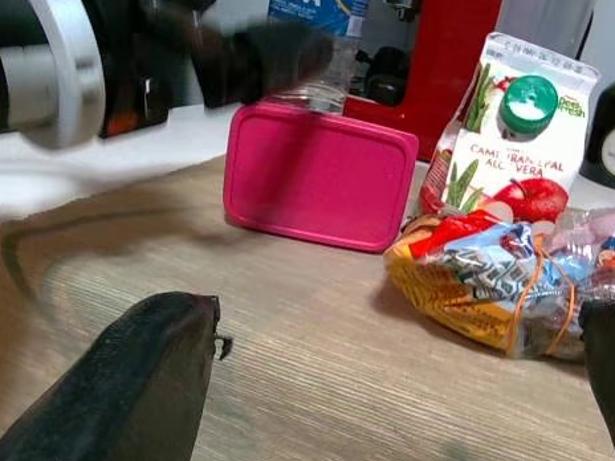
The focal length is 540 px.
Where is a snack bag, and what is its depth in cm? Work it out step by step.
Location: (508, 159)
Endpoints: (453, 120), (579, 165)
Apparent size = √((579 − 453)² + (165 − 120)²) = 134 px
Physical size ≈ 7.6 cm
Distance = focal length × physical size / apparent size = 540 × 7.6 / 134 = 30.6 cm
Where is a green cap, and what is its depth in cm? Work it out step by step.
Location: (530, 101)
Endpoints: (515, 133), (543, 77)
Apparent size = √((543 − 515)² + (133 − 77)²) = 63 px
Physical size ≈ 3.1 cm
Distance = focal length × physical size / apparent size = 540 × 3.1 / 63 = 26.6 cm
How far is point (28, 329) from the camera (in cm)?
21.7
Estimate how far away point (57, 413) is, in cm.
6.0
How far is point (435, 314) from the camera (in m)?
0.21
